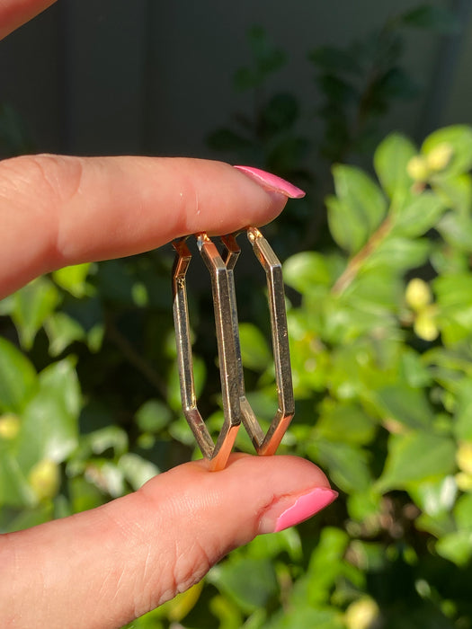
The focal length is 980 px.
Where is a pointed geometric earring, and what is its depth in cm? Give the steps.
Location: (232, 346)
Opposite edges: (223, 236), (225, 465)
Size in the image = √((225 - 223)² + (465 - 236)²) = 229 px
Actual size ≈ 3.8 cm
Depth = focal length × actual size / size in the image = 980 × 3.8 / 229 = 16.3 cm
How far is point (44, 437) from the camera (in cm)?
18.6
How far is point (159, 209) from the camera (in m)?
0.182
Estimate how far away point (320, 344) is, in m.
0.220
